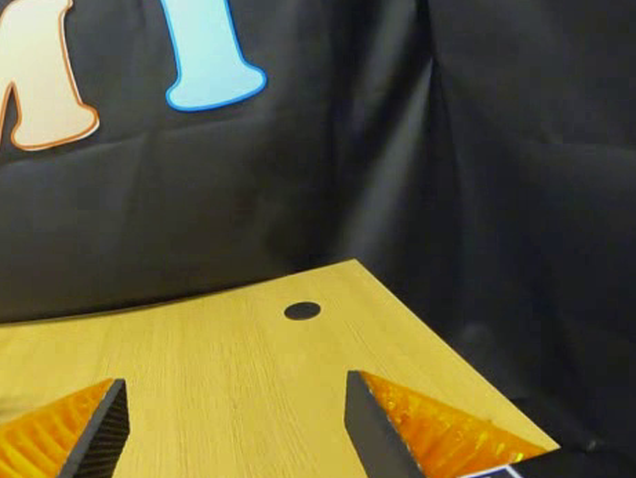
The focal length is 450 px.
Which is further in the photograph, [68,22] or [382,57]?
[382,57]

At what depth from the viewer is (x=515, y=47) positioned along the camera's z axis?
2.146ft

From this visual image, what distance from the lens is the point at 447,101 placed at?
0.836 meters

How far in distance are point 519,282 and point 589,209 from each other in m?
0.237

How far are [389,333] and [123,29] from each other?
0.682m

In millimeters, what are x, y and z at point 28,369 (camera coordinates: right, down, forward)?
(-421, 241, 539)

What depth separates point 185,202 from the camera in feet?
2.307

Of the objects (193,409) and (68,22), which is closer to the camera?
(193,409)

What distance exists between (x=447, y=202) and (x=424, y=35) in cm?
39.6

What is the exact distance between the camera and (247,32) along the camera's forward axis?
0.671 m

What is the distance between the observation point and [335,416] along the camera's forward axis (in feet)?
1.467

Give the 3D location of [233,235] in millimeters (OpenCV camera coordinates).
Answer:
(-144, -6, 752)

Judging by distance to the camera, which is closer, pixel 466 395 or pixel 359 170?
pixel 466 395

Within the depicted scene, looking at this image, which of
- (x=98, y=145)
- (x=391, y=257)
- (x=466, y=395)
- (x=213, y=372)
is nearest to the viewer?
(x=466, y=395)

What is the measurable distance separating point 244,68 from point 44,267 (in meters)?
0.522

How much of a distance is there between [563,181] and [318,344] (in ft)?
1.653

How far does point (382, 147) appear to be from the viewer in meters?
0.833

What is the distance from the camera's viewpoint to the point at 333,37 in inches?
28.25

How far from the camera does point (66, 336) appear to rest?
63.4 centimetres

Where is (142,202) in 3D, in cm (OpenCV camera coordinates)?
(-28.5, -6.5, 67.9)

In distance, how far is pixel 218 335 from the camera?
0.633 m

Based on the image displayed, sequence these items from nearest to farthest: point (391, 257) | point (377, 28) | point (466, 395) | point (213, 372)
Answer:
point (466, 395), point (213, 372), point (377, 28), point (391, 257)

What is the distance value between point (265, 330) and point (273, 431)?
0.734 ft
